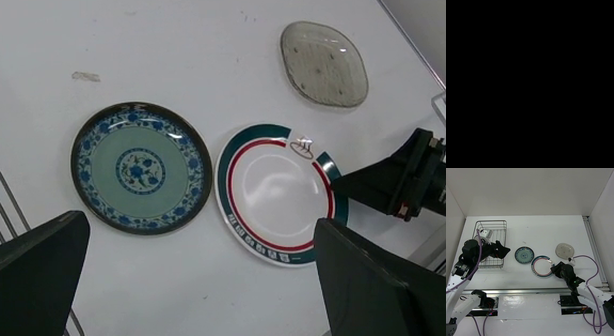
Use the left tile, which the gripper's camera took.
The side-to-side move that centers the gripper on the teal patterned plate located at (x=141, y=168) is 7.6 cm to the left.
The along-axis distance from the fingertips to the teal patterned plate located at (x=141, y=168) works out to 21.2 cm.
